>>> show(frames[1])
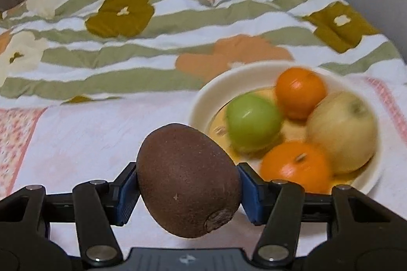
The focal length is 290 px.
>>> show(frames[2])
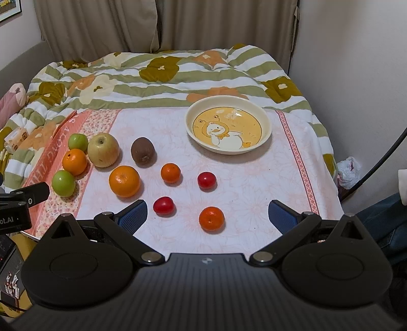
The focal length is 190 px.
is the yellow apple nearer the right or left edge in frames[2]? Left
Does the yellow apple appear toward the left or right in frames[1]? Right
